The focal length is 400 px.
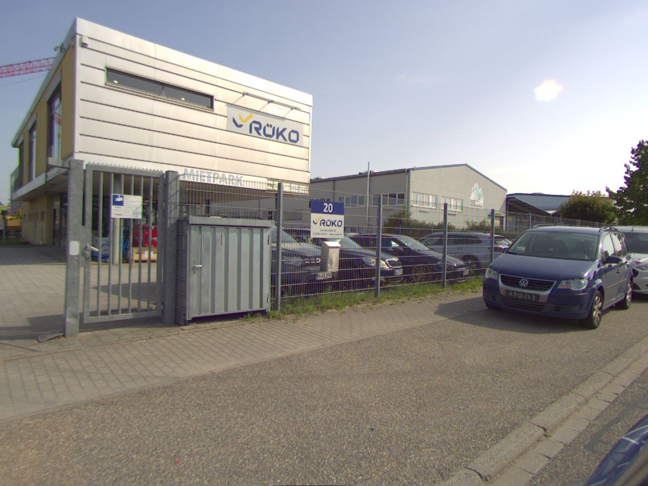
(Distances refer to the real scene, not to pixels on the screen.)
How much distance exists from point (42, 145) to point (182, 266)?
17635mm

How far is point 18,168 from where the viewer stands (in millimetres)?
27791

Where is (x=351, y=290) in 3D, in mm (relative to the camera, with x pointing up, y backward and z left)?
(-956, -8503, -578)

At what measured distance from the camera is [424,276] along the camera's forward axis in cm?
1083

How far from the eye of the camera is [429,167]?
1523 inches

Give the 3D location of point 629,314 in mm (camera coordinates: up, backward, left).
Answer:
(-1290, -7769, -5744)

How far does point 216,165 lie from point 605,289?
44.6 feet

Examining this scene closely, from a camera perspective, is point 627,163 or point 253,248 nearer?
point 253,248

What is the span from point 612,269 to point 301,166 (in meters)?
14.1

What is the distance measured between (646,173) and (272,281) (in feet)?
50.8

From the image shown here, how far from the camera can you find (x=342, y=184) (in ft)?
142

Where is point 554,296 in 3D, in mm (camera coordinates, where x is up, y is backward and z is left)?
(-876, -7040, -3958)

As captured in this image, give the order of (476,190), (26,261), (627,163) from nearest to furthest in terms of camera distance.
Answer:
(26,261) < (627,163) < (476,190)

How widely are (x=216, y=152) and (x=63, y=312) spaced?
1100 centimetres

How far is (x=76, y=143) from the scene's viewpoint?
12864mm

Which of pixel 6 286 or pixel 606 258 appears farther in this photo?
pixel 6 286

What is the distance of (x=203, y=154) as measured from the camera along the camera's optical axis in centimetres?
1586

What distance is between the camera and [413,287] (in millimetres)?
9439

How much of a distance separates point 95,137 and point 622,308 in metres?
15.3

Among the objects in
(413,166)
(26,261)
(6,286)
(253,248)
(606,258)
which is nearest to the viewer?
(253,248)

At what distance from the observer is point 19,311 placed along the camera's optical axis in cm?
623

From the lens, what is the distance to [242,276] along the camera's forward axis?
608cm

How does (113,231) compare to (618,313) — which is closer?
(113,231)
